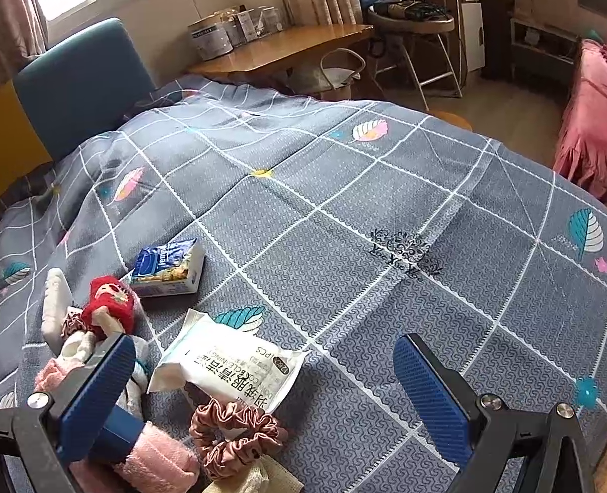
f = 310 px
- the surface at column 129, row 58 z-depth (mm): 679
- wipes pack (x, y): column 230, row 362
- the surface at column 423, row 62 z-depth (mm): 1501
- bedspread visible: Yes
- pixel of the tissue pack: column 167, row 267
